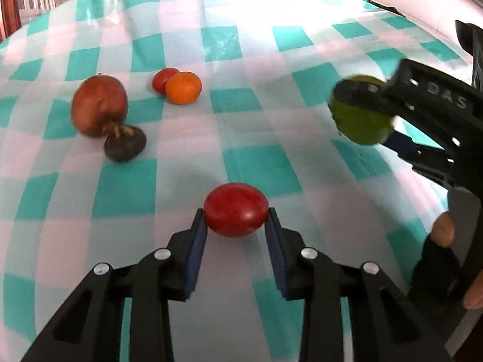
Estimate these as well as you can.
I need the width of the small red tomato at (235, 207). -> 3.5 cm
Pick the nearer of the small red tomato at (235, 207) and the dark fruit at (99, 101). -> The small red tomato
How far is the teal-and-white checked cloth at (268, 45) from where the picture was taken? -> 28.6 cm
